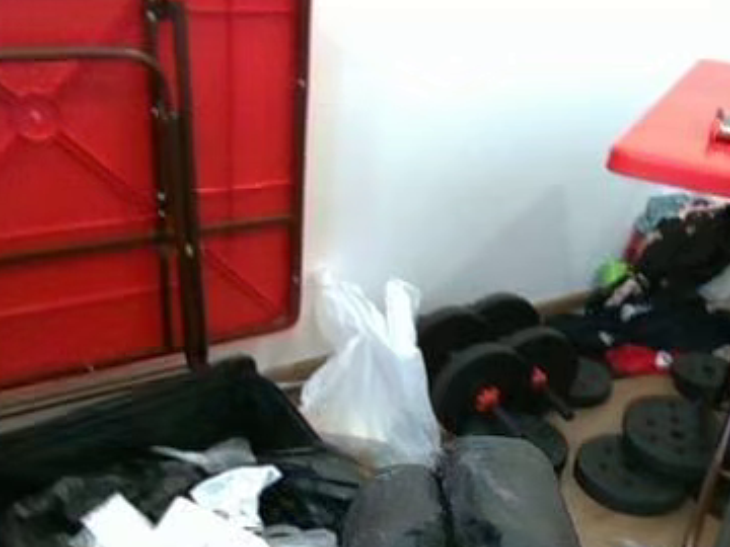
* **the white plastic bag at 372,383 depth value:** 1.52 m
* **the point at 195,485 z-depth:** 1.12 m
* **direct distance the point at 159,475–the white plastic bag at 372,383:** 0.50 m
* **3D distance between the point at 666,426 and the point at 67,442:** 1.11 m
